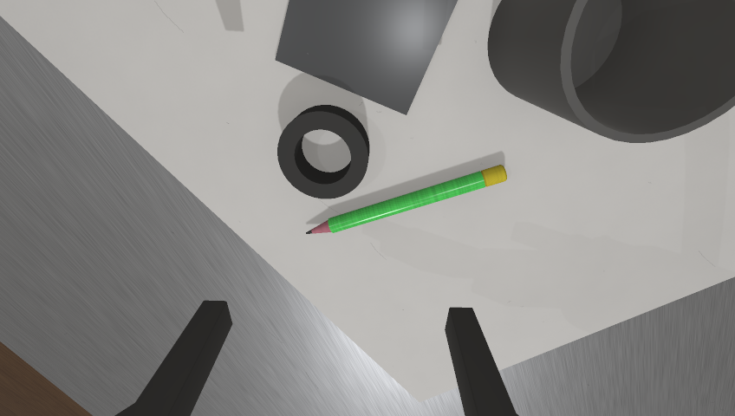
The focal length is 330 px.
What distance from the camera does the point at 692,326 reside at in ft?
0.833

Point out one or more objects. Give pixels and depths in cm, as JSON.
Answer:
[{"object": "pen", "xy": [413, 200], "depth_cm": 20.3}, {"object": "tile", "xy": [365, 44], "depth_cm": 17.1}]

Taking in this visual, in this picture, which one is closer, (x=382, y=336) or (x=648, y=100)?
(x=648, y=100)

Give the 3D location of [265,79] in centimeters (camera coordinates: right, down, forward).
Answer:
(-5.7, -7.2, 18.4)

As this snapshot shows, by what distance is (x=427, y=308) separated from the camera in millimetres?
257

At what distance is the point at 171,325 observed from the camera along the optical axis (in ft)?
0.923

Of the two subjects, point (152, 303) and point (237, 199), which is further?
point (152, 303)

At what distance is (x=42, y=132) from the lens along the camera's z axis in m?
0.205

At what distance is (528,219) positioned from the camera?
0.711 feet

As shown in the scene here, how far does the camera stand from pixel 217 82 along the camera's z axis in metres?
0.186

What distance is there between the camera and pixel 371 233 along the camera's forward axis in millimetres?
228

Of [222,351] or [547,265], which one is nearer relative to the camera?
[547,265]

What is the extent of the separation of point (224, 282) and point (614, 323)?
1.002 ft

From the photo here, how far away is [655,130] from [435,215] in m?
0.124

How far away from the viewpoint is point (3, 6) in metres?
0.173

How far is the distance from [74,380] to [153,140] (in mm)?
291

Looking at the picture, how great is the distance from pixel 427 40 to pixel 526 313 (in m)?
0.211

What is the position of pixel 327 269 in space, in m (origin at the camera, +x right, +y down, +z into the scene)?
(-0.030, 0.046, 0.244)
